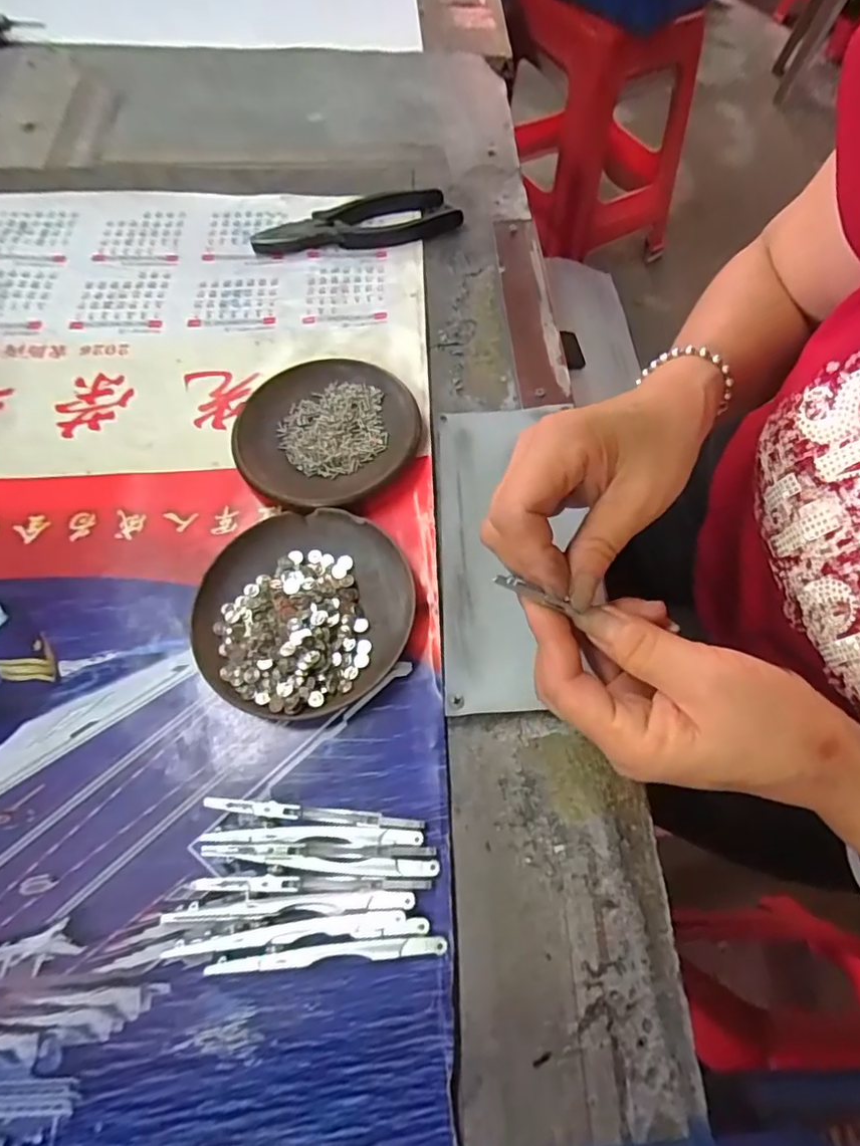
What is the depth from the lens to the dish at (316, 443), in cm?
36.7
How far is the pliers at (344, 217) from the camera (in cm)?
46.0
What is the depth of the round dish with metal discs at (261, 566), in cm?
31.2
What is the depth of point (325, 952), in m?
0.246
